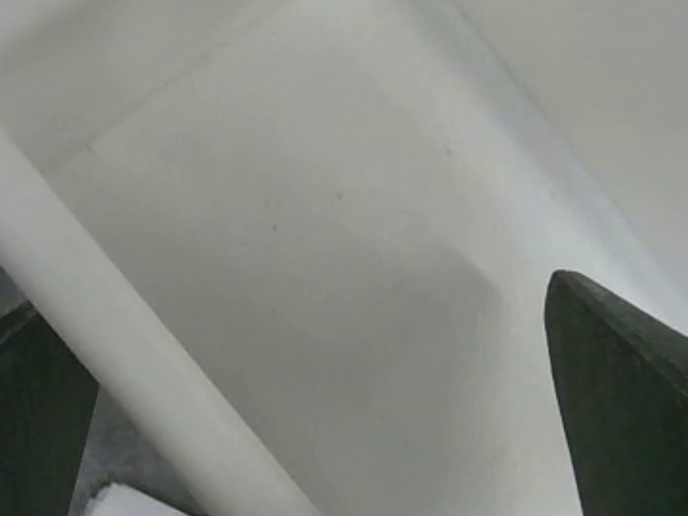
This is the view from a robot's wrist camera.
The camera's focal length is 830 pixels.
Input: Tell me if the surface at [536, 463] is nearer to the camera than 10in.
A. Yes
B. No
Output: A
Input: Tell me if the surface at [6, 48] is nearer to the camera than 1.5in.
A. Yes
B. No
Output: B
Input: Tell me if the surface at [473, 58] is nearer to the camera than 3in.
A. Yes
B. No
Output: B
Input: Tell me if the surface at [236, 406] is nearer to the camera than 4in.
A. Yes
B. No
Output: B
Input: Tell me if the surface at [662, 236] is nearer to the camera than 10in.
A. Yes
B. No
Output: A
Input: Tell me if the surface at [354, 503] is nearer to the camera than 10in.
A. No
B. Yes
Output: B
